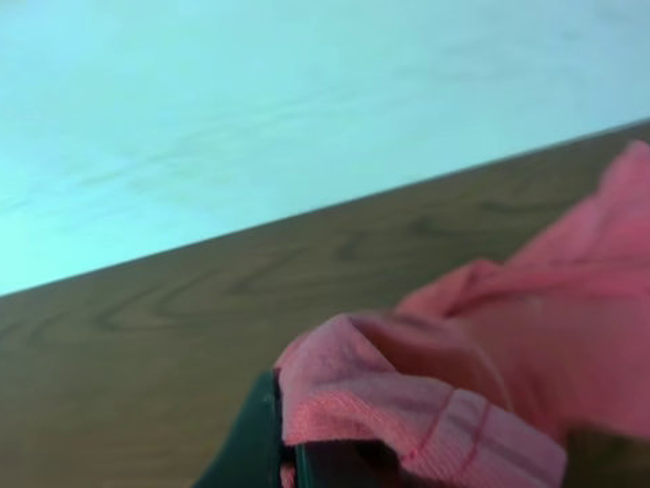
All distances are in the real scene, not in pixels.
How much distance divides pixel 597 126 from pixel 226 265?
465 millimetres

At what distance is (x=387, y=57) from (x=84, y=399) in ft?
1.633

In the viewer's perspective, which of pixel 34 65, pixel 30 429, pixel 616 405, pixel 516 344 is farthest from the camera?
pixel 30 429

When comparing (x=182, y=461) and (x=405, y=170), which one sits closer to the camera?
(x=182, y=461)

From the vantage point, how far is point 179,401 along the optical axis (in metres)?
0.441

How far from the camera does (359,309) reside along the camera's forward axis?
1.509 feet

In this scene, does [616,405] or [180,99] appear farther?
[180,99]

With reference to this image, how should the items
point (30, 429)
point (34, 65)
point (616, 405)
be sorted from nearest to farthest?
point (616, 405)
point (34, 65)
point (30, 429)

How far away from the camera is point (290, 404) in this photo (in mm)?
78

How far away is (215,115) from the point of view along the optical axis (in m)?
0.474

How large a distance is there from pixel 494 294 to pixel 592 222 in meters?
0.118

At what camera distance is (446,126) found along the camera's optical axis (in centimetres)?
50.9

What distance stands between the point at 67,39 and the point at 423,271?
0.430m

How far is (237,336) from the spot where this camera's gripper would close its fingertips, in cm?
39.9

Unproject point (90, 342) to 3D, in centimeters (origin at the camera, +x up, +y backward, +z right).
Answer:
(-12.7, -53.8, -30.3)

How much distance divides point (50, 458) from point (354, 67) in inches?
20.33

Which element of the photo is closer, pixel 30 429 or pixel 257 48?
pixel 257 48

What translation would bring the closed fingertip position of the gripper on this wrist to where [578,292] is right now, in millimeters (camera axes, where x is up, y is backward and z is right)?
(-5, -289, 218)

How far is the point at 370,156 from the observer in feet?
1.728

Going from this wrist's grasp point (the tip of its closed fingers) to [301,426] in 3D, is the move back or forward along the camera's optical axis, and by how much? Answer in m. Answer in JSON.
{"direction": "back", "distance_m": 0.026}

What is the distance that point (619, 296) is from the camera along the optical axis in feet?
1.219

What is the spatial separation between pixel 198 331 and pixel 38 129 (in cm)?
29.4

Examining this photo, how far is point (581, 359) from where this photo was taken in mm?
350

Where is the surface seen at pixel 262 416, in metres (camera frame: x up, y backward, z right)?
(-0.028, -0.070, -0.010)

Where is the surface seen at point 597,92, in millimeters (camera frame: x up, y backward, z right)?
(162, -496, 290)

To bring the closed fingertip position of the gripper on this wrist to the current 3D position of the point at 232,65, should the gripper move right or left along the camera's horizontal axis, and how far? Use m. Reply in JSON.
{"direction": "left", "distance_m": 0.086}

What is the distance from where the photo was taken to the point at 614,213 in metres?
0.430
